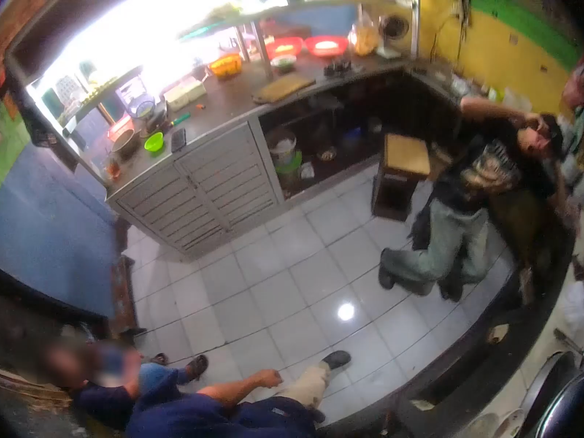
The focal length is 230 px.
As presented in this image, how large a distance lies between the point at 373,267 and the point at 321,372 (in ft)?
2.686

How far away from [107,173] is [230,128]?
2.303 ft

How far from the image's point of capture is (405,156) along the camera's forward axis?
3.714 ft

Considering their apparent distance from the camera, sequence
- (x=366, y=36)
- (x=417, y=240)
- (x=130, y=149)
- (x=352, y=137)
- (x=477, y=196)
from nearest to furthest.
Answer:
(x=477, y=196)
(x=130, y=149)
(x=366, y=36)
(x=417, y=240)
(x=352, y=137)

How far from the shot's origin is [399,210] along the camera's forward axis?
4.865 ft

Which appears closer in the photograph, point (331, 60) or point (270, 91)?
point (270, 91)

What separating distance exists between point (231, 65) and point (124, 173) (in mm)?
972

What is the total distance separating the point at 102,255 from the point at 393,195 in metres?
2.378

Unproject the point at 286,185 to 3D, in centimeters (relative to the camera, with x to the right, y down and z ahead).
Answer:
(-3.8, -23.6, 157.4)

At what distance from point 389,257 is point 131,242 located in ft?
7.693

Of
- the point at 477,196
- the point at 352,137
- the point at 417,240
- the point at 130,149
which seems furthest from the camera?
the point at 352,137

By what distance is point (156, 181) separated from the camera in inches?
38.89

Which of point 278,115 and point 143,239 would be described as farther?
point 143,239

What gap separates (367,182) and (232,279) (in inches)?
50.11

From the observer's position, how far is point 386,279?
134.4cm

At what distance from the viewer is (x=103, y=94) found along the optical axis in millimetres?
801

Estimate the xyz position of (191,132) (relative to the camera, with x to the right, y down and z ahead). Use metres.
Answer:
(-0.488, -0.424, 0.963)

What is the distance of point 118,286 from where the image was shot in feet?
4.702

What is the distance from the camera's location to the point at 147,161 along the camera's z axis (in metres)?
0.955

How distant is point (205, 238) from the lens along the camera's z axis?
154.6 centimetres

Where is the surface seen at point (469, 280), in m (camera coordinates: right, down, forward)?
(1.130, 0.399, 1.059)

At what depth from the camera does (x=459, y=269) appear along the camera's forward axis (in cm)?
100.9
